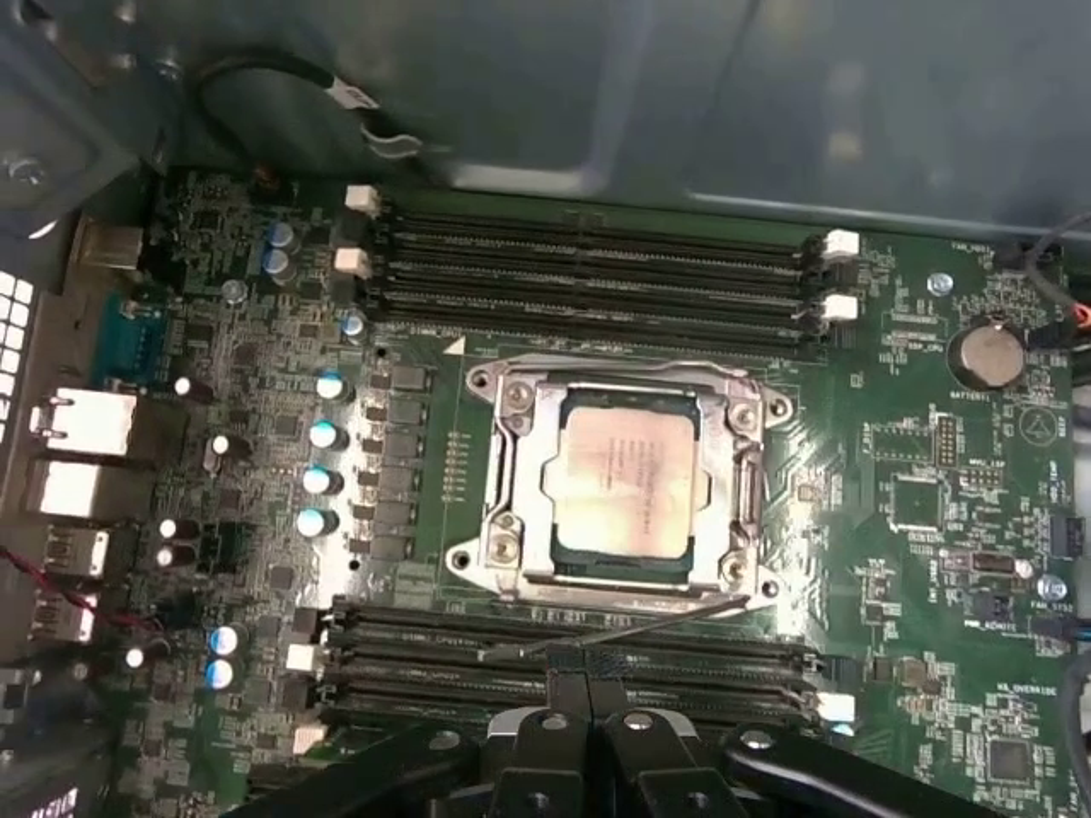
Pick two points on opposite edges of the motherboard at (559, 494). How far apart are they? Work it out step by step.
Actual size ≈ 29.0 cm
Edge pixels: (154, 494), (1071, 494)
Apparent size = 1071 - 154 = 917 px
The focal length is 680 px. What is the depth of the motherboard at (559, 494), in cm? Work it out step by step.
Depth = focal length × actual size / apparent size = 680 × 29.0 / 917 = 21.5 cm
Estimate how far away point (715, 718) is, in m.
0.20
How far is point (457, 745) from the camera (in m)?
0.10
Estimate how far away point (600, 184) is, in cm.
21.8
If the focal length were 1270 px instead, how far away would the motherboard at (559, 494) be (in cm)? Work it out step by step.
Depth = focal length × actual size / apparent size = 1270 × 29.0 / 917 = 40.2 cm
